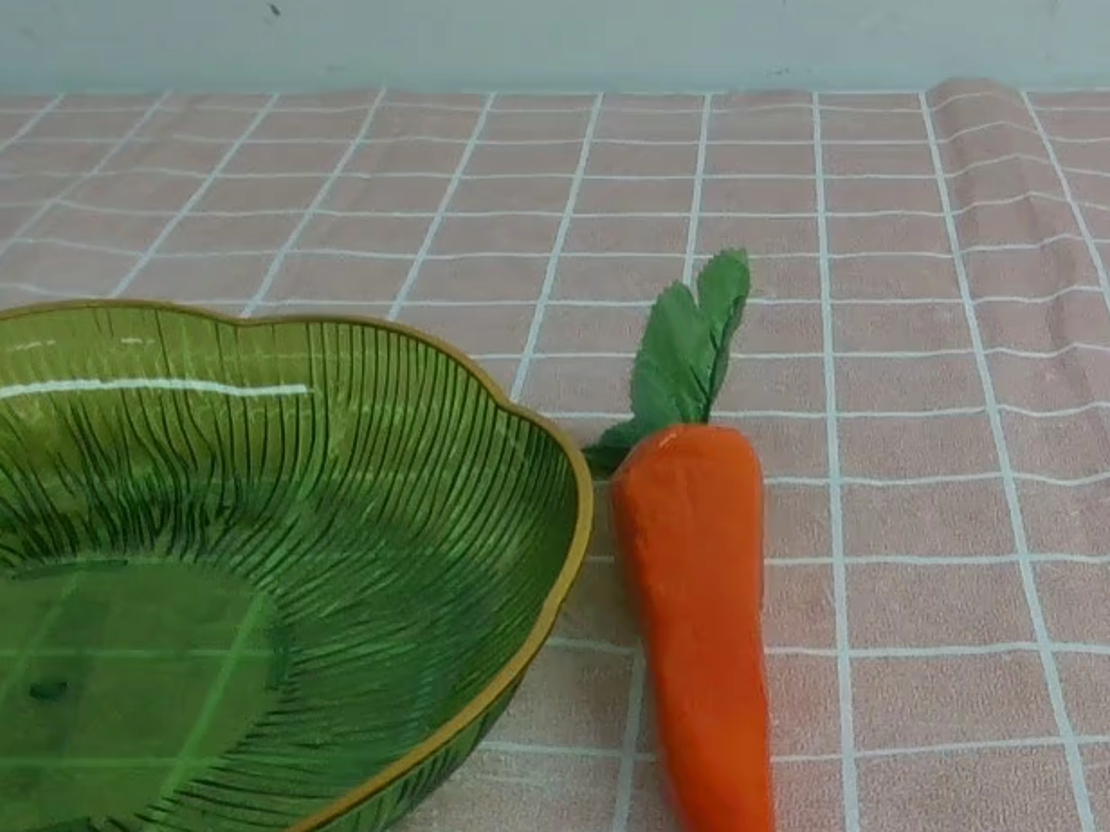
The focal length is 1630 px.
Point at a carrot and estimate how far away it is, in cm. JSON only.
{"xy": [682, 465], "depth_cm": 38.3}
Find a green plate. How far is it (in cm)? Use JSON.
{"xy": [80, 586], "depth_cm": 40.1}
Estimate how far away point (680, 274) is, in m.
0.56
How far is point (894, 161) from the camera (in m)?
0.65
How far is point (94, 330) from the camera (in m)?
0.43
